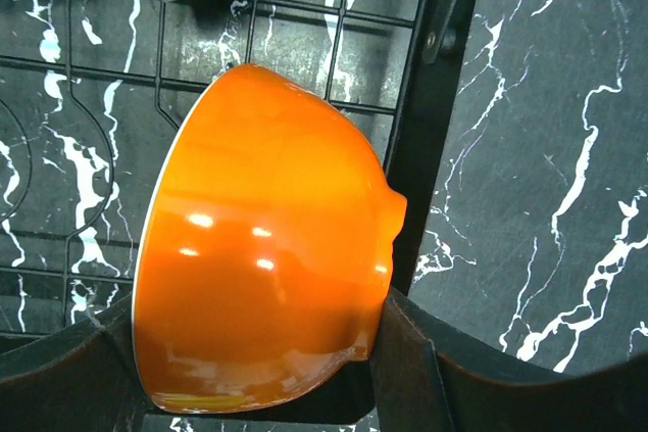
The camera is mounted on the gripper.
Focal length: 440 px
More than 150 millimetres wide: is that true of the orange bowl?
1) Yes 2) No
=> 2
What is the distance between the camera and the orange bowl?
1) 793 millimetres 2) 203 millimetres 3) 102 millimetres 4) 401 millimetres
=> 3
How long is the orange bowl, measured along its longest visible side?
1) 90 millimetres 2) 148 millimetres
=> 1
